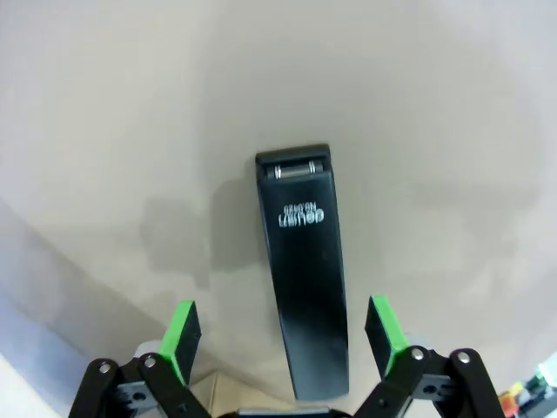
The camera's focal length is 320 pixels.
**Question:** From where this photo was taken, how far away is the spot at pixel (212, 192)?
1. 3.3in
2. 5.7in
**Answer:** 2. 5.7in

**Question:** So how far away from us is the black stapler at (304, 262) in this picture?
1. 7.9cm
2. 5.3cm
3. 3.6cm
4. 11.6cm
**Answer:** 4. 11.6cm

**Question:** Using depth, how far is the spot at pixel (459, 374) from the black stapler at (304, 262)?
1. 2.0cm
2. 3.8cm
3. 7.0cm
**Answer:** 3. 7.0cm

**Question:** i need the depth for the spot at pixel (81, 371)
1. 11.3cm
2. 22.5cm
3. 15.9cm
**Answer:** 2. 22.5cm

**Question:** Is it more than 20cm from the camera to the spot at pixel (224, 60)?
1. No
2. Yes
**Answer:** 1. No

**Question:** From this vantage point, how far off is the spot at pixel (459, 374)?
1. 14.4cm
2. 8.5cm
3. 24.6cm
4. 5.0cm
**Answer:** 2. 8.5cm

